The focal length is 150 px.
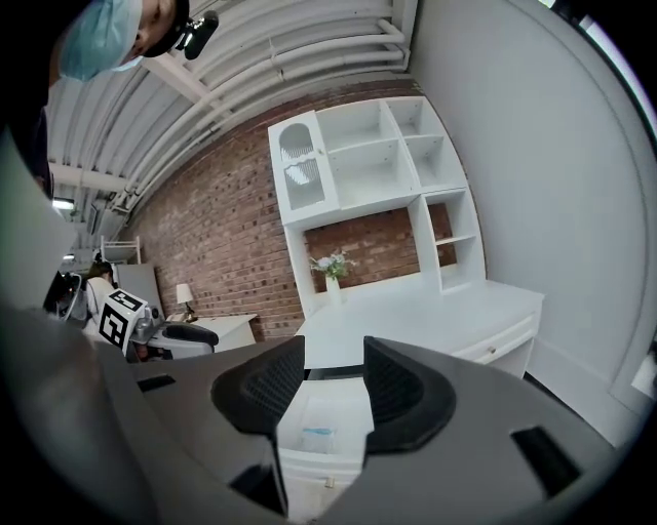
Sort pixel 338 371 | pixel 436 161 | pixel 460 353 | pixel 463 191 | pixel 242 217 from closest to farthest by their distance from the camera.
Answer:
pixel 460 353, pixel 338 371, pixel 463 191, pixel 436 161, pixel 242 217

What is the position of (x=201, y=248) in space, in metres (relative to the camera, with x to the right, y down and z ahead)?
(-1.262, -0.094, 1.273)

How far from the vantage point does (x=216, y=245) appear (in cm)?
124.1

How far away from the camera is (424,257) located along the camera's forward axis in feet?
2.703

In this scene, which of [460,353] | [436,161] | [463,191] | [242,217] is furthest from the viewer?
[242,217]

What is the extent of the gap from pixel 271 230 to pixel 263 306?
0.619 metres

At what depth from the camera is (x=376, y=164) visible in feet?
3.071

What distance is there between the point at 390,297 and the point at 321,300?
0.444 m

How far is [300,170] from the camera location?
755 mm

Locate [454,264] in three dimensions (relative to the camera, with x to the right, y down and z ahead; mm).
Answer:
(861, 41, 906)

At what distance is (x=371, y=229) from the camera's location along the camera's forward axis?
1.037m

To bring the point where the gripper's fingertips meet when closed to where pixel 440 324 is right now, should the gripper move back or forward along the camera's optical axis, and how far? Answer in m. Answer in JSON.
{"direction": "forward", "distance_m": 0.346}

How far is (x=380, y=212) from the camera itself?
1.022 meters

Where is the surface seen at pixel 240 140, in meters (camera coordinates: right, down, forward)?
(-0.880, -1.161, 1.191)

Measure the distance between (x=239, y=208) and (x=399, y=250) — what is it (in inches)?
52.08

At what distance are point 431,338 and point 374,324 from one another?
0.239 meters

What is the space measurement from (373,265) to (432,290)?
0.415 metres

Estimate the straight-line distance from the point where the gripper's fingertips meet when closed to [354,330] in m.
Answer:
0.544

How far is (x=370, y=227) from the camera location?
1.037m

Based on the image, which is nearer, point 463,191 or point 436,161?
point 463,191

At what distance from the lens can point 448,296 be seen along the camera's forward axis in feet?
2.078

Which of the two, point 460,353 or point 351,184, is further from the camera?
point 351,184

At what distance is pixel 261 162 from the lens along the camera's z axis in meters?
1.154

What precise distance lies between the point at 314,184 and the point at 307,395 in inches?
36.85

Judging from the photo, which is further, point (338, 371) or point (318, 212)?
point (318, 212)

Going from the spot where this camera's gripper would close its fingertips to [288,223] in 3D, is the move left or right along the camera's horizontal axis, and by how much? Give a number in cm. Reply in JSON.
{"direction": "left", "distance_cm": 20.2}

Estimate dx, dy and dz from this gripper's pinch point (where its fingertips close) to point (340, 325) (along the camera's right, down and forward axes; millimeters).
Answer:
(54, 249, 553)
